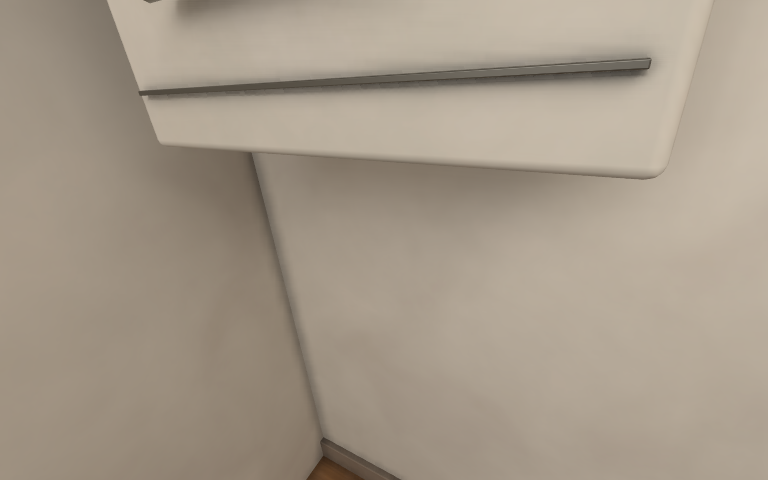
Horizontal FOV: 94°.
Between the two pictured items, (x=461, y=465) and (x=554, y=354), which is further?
(x=461, y=465)

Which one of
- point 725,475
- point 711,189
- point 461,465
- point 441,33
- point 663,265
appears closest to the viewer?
point 441,33

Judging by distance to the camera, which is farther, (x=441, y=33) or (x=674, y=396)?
(x=674, y=396)

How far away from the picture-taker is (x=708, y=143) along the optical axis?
15.90 inches

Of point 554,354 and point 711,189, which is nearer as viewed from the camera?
point 711,189

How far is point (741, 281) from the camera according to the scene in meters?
0.444

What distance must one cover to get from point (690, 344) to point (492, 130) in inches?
19.93

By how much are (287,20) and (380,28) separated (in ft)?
0.268

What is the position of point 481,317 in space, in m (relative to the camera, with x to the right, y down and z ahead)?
(0.183, 0.145, 0.672)

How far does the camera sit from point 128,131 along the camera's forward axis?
58.2cm

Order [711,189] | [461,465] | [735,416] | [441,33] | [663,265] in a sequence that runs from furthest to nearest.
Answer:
[461,465] > [735,416] > [663,265] > [711,189] > [441,33]

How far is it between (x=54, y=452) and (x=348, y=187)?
64.3 centimetres

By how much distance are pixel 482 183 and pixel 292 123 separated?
339 mm

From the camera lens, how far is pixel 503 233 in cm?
57.6

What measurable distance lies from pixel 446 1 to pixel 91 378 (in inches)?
29.40

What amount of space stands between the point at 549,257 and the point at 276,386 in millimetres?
801

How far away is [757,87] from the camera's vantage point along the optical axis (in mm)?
366

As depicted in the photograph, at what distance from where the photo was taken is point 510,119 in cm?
22.2

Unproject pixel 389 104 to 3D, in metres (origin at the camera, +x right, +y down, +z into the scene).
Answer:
(0.004, -0.098, 0.258)

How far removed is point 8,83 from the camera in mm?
458

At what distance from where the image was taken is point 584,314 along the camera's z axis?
0.567 m

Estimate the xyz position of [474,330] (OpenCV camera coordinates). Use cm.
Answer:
(17.5, 17.5, 69.5)

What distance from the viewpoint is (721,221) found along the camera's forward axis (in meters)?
0.428
